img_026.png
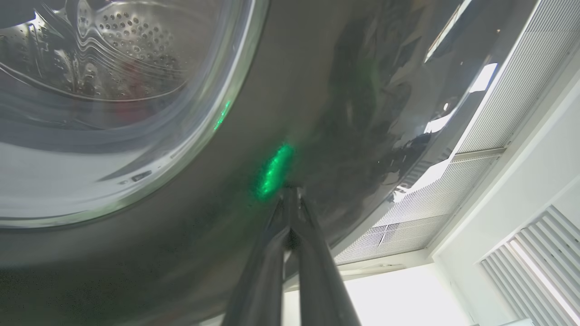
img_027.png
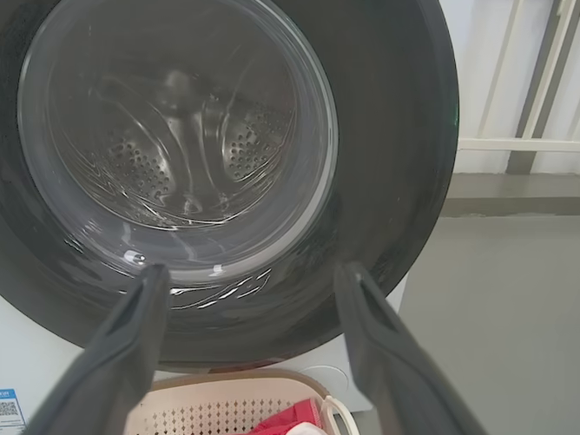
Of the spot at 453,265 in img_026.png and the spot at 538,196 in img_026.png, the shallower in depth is the spot at 538,196 in img_026.png.
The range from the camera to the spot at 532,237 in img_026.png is 1.65 m.
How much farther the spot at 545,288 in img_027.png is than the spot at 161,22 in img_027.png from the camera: 0.81 m.
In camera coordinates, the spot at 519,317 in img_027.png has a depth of 1.07 m.
